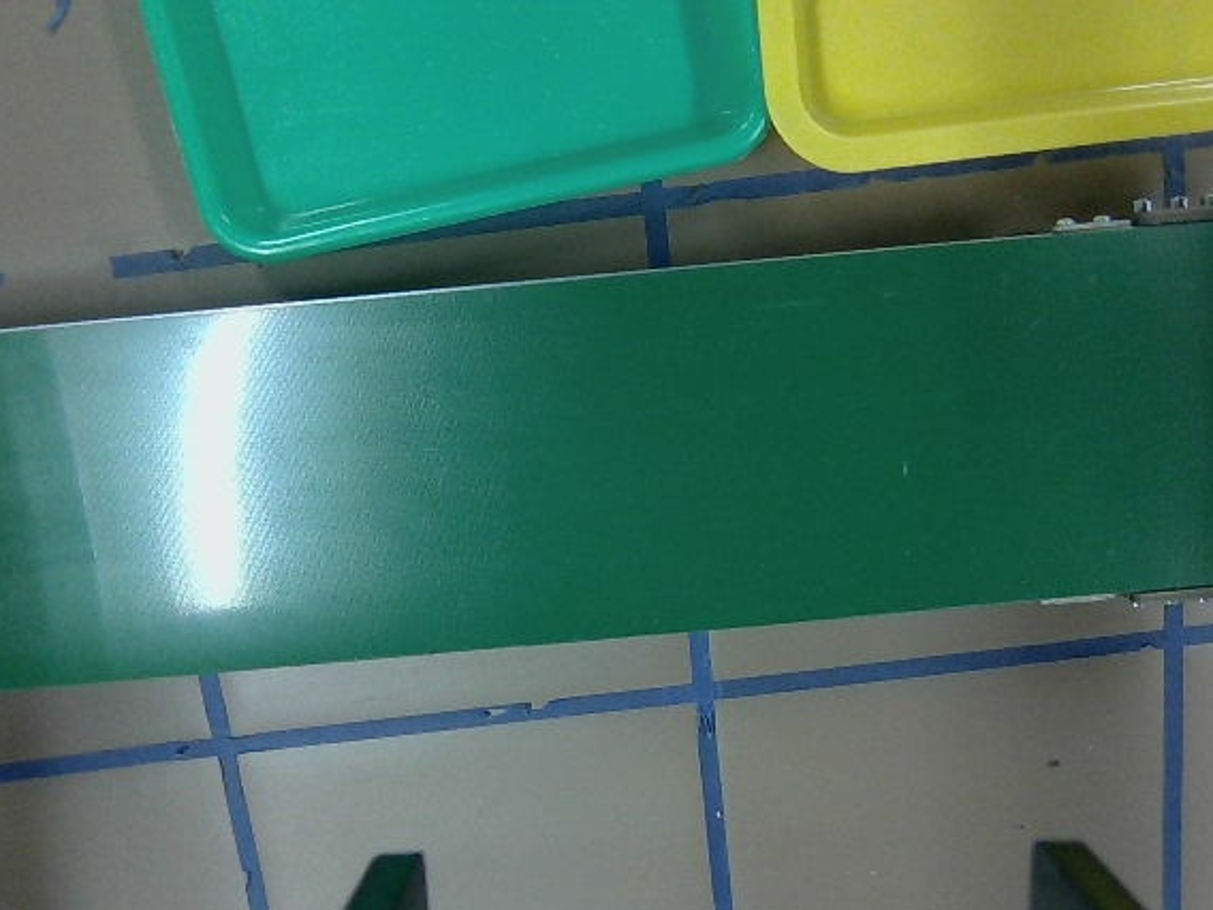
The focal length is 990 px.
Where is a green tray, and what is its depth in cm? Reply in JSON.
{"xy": [338, 127], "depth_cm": 43.9}
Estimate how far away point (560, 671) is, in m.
0.497
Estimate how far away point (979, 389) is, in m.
0.398
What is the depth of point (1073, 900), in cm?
13.0
